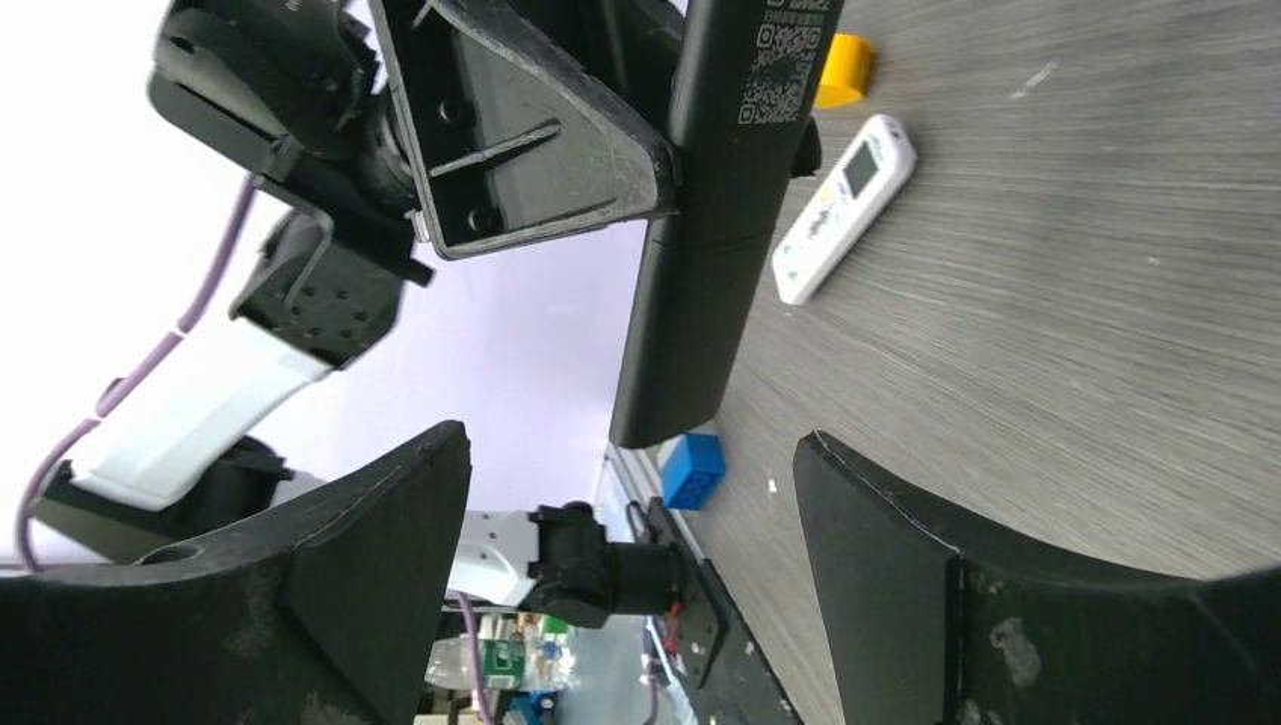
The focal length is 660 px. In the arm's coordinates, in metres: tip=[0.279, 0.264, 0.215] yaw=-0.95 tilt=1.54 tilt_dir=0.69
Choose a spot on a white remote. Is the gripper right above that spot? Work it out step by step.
White remote: pixel (869, 174)
Where the gripper would land: (1223, 543)
Offset right in the image: about -0.062 m
Offset up in the image: about 0.238 m
Image right, in the arm's axes = (cos(yaw), sin(yaw)) = (cos(-0.95), sin(-0.95)) = (0.582, -0.813)
Image up, in the arm's axes = (-sin(yaw), cos(yaw)) = (0.813, 0.582)
Move = offset right * image right + offset up * image up = -0.062 * (0.582, -0.813) + 0.238 * (0.813, 0.582) = (0.157, 0.189) m
New position = tip + move = (0.279, 0.264) + (0.157, 0.189) = (0.436, 0.453) m
Length of the move = sqrt(0.157^2 + 0.189^2) = 0.246 m
Lined up (within 0.02 m)? 0.246 >= 0.02, so no
